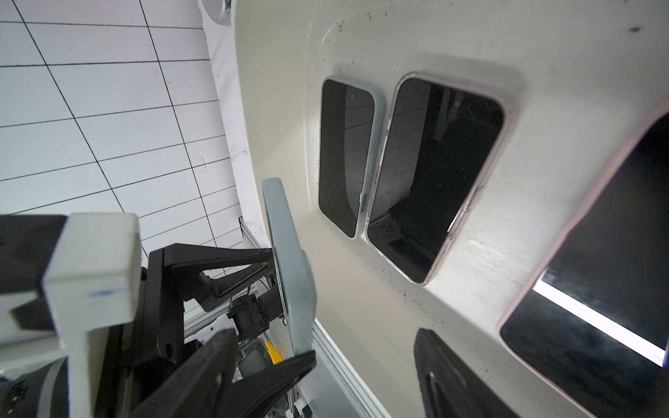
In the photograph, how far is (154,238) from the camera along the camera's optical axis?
626 mm

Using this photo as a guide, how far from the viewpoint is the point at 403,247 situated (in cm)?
21.2

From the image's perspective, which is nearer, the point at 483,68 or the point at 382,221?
the point at 483,68

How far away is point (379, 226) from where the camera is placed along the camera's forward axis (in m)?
0.230

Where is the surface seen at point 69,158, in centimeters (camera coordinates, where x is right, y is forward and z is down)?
(-51.1, 46.4, -9.4)

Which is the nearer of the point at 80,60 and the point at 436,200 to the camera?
the point at 436,200

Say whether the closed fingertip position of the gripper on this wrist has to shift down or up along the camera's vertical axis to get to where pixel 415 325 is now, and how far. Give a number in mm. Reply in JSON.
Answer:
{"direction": "down", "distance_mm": 56}

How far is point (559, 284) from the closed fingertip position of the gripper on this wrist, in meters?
0.130

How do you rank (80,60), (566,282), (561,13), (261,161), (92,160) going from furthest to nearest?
(92,160), (80,60), (261,161), (566,282), (561,13)

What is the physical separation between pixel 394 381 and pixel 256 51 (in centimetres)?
29.2

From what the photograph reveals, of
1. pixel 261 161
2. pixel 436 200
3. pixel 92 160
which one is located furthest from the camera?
pixel 92 160

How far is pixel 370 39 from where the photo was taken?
0.600 feet

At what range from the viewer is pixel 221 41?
0.437 m

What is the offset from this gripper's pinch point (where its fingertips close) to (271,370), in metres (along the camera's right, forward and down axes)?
(-0.030, 0.032, 0.031)

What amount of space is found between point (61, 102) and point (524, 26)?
0.670m

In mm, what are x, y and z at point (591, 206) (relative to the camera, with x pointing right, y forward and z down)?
(123, 108, -1)

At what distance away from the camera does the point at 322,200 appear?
0.295 metres

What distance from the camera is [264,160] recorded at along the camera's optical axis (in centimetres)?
26.5

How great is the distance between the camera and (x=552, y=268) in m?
0.127

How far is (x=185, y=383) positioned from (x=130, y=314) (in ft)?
0.120

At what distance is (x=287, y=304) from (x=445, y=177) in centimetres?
13.0

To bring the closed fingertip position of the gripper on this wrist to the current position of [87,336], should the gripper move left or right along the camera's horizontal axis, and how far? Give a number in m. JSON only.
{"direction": "left", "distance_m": 0.082}

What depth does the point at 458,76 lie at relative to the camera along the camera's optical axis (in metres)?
0.143

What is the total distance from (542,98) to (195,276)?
0.214 metres

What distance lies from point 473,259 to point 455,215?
35mm

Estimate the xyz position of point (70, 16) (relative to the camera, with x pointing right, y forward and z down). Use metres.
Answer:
(-0.435, 0.397, -0.306)

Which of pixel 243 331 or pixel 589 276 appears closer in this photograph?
pixel 589 276
